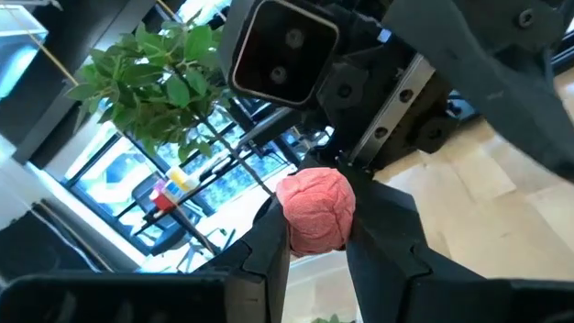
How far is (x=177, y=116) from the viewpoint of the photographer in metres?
0.417

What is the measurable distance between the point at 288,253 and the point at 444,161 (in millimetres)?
449

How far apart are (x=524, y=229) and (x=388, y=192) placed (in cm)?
24.9

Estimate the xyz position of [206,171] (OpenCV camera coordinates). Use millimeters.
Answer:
(-577, 69, 2149)

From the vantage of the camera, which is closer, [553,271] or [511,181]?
[553,271]

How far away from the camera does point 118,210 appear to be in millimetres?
3947

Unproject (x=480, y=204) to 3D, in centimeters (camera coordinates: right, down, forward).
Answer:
(23.5, 5.2, 35.4)

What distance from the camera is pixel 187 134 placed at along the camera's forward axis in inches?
17.95

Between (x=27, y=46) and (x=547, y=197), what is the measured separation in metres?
4.157

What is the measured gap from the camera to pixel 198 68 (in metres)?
0.370

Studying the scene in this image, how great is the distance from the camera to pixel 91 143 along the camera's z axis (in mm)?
3662

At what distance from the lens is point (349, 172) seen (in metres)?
0.152

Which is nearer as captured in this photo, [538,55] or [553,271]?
[538,55]

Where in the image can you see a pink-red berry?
(315,208)

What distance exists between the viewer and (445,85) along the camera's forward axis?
0.139 metres

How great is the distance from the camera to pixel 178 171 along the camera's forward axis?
2.162 meters

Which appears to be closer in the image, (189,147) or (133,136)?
(133,136)

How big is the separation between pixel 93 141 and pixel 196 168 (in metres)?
2.210
